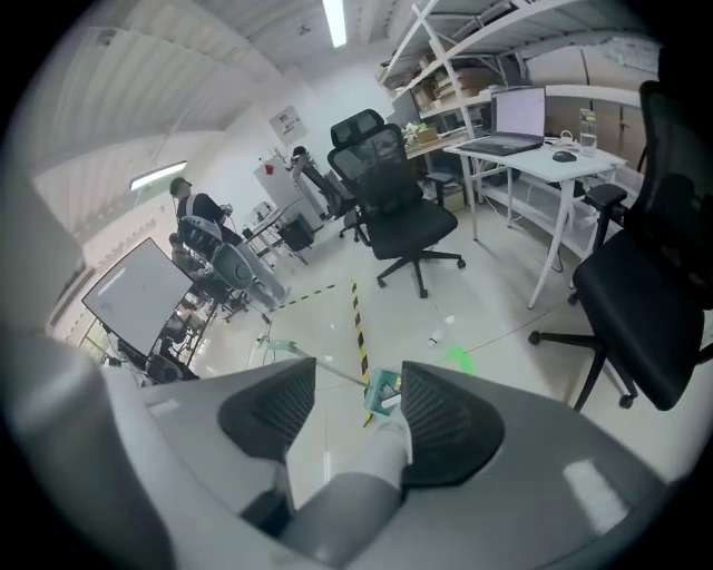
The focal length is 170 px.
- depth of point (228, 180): 259 cm
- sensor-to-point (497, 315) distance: 78 cm
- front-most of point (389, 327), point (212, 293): Point (389, 327)
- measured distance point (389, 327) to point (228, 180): 399 cm
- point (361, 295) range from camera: 140 cm
